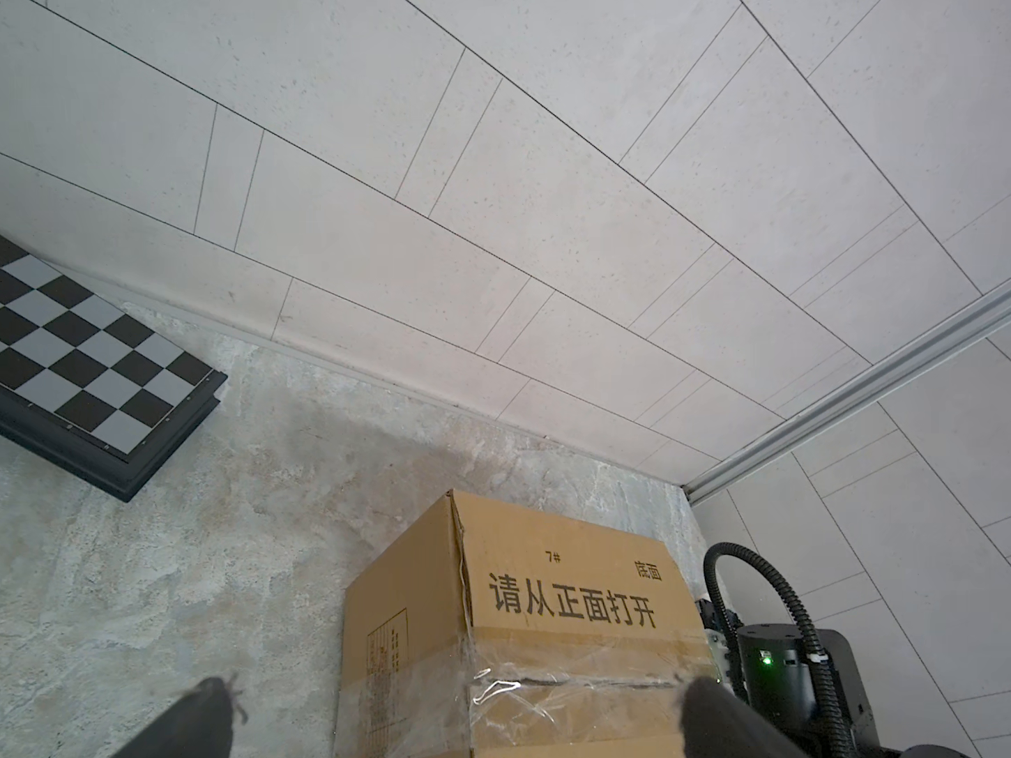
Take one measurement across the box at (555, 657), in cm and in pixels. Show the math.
Actual size ≈ 26.8 cm
Edge pixels: (343, 657), (711, 657)
Apparent size = 711 - 343 = 368 px
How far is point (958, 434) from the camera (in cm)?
62.1
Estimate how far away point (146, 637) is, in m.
0.327
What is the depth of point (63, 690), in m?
0.290
